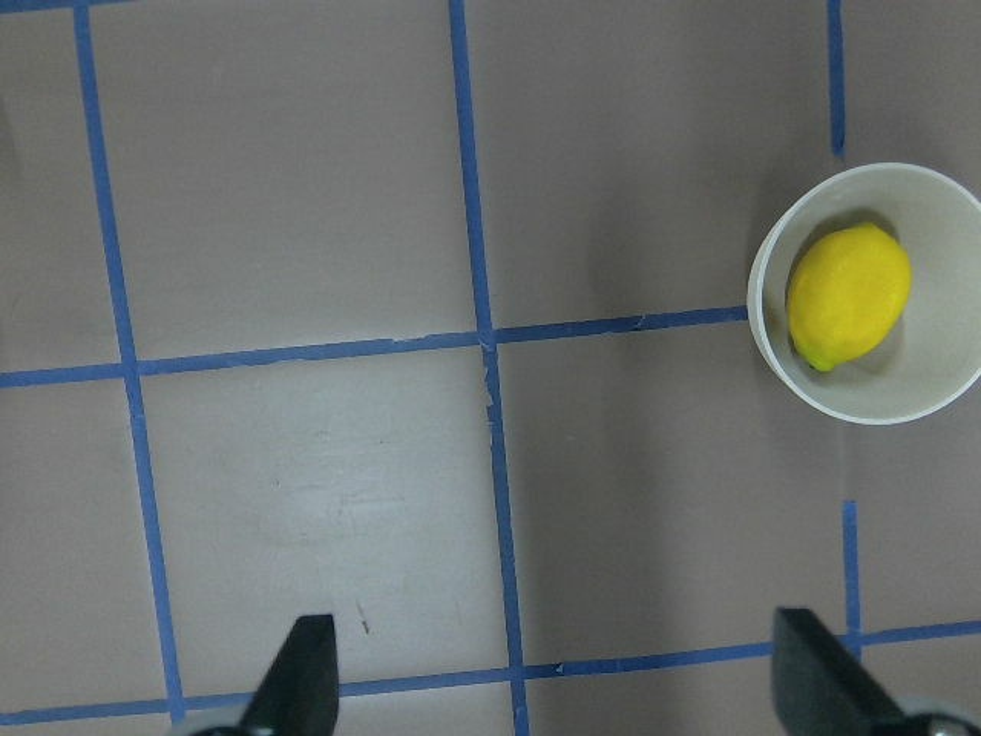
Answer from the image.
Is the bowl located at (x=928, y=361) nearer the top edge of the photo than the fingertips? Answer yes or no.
Yes.

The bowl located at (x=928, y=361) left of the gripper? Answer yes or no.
No

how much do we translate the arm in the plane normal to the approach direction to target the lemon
19.8 centimetres to the right and 8.3 centimetres up.

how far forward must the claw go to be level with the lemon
27.4 centimetres or so.

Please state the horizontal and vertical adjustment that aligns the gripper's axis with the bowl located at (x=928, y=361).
It's 26.4 centimetres to the right and 3.0 centimetres up in the gripper's frame.

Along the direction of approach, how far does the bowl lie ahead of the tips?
30.3 centimetres or so.

